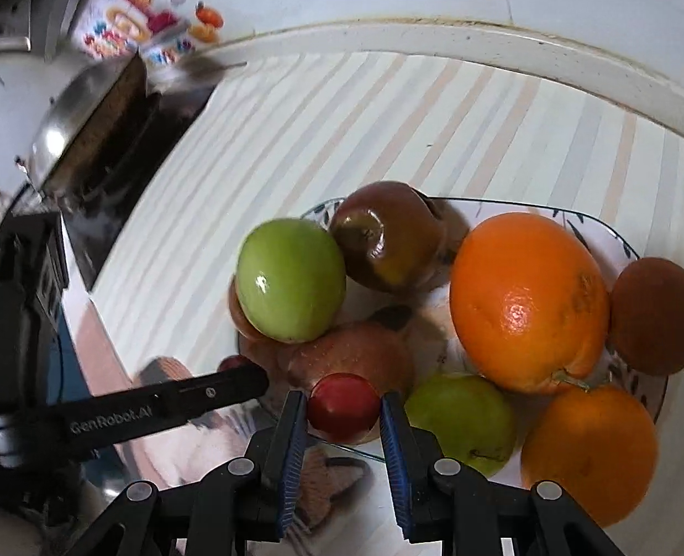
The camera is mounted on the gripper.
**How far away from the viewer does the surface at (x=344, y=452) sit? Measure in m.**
0.201 m or so.

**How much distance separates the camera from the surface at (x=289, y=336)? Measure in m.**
The depth is 0.158 m.

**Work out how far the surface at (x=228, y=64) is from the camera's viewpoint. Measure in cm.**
Its depth is about 50.7 cm.

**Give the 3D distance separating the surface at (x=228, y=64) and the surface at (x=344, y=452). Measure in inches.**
It comes to 24.5 in.

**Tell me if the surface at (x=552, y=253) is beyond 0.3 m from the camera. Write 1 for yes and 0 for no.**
0

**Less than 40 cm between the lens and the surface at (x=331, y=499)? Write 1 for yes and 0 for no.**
1

